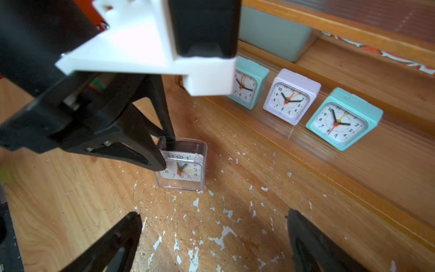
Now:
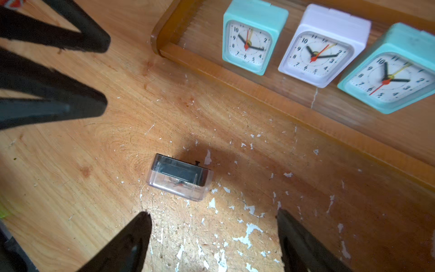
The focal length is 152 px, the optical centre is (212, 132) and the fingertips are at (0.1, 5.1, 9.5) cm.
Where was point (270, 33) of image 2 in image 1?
[256, 80]
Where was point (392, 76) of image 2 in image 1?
[339, 121]
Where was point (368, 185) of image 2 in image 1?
[332, 209]
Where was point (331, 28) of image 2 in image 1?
[295, 82]
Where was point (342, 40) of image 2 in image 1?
[302, 91]
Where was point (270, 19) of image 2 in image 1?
[257, 71]
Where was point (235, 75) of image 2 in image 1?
[231, 106]
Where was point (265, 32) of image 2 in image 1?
[253, 78]
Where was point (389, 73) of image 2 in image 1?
[337, 118]
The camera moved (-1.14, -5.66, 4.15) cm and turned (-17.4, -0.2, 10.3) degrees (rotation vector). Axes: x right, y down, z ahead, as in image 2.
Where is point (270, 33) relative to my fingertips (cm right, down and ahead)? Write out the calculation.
In image 1: (256, 80)
Lens distortion: small
Corrected for the turn = (256, 80) rotated by (17.4, 0.2, -10.3) degrees = (248, 11)
Shift in x = 248 - 270 = -22 px
Pixels from centre = 248 - 212 = 36 px
Depth = (focal length * move right - pixels from centre * move ahead) / shift = (152 * (-1.14) - 36 * 4.15) / (-22) = (-173.28 - 149.4) / (-22) = -322.68 / (-22) = 14.7 cm
Right of the camera ~ 5.6 cm
Down from the camera ~ -8.9 cm
Offset = (right, down, depth) - fingertips = (5.6, -8.9, 14.7) - (0.1, 5.1, 9.5) = (5.5, -14.0, 5.2) cm
Between the fingers? no
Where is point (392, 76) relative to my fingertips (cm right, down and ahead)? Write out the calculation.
In image 1: (339, 121)
Lens distortion: small
Corrected for the turn = (339, 121) rotated by (17.4, 0.2, -10.3) degrees = (344, 46)
Shift in x = 344 - 392 = -48 px
Pixels from centre = 344 - 212 = 132 px
Depth = (focal length * move right - pixels from centre * move ahead) / shift = (152 * (-1.14) - 132 * 4.15) / (-48) = (-173.28 - 547.8) / (-48) = -721.08 / (-48) = 15.0 cm
Right of the camera ~ 17.8 cm
Down from the camera ~ -5.1 cm
Offset = (right, down, depth) - fingertips = (17.8, -5.1, 15.0) - (0.1, 5.1, 9.5) = (17.7, -10.2, 5.5) cm
Between the fingers? no
